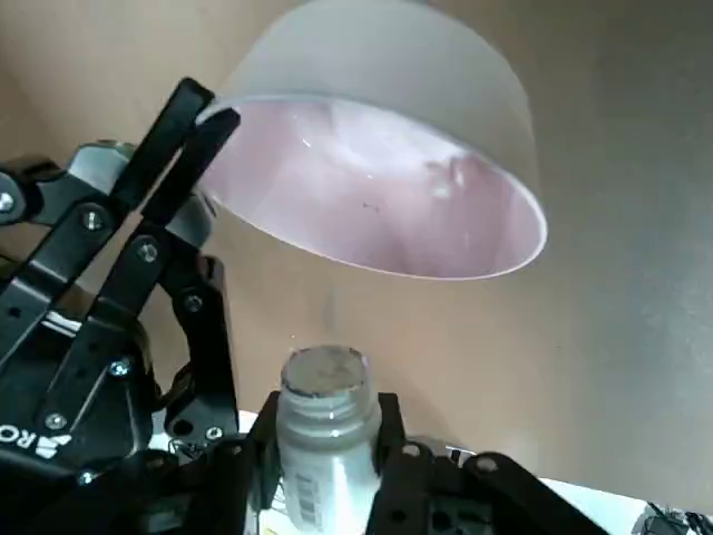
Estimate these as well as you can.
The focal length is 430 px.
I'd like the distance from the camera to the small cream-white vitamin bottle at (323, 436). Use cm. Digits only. 12.0
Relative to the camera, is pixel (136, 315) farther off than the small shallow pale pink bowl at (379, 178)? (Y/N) N
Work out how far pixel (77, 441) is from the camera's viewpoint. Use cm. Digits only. 14.1
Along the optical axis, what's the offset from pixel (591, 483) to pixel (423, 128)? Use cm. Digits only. -35.7
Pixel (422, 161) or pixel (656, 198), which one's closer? pixel (422, 161)
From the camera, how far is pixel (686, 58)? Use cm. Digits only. 22.8
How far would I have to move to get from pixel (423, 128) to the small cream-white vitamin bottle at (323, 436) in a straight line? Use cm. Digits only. 9.2
